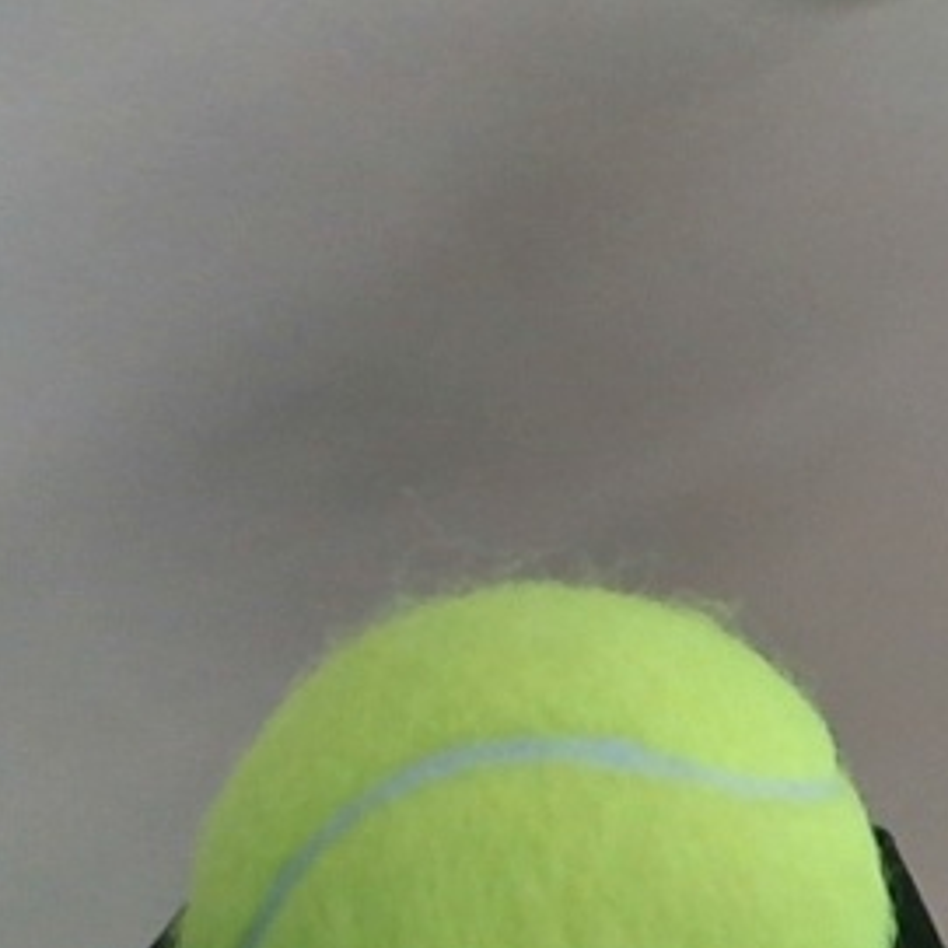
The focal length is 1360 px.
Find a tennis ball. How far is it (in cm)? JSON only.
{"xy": [540, 925], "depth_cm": 10.2}
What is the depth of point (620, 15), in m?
0.293
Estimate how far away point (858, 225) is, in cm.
31.3
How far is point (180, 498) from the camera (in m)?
0.340
